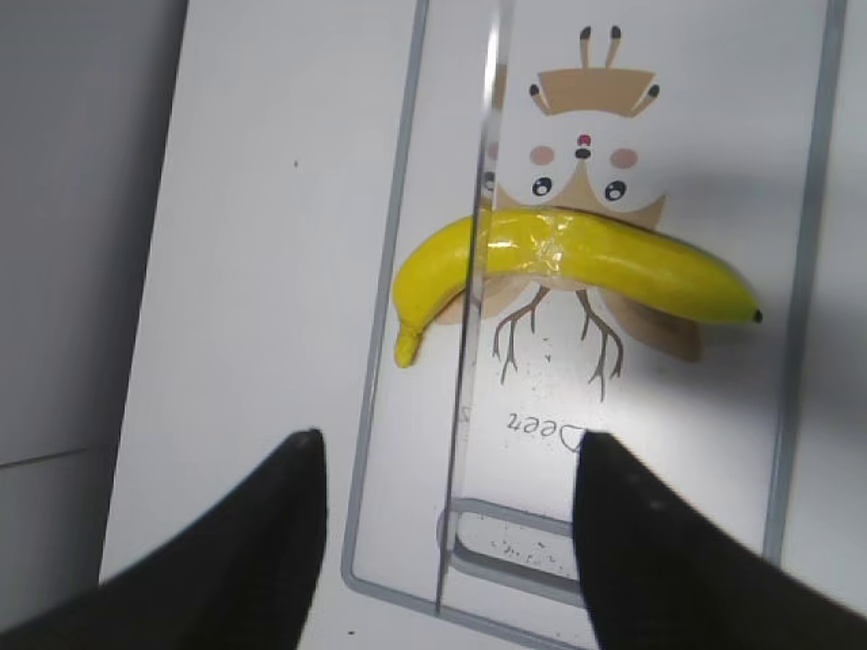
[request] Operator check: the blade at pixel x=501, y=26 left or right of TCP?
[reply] right
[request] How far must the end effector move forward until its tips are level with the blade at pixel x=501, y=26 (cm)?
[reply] 28.2 cm
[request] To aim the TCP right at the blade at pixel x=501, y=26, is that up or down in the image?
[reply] up
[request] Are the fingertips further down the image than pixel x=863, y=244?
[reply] yes
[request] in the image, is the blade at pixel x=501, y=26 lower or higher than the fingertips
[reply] higher
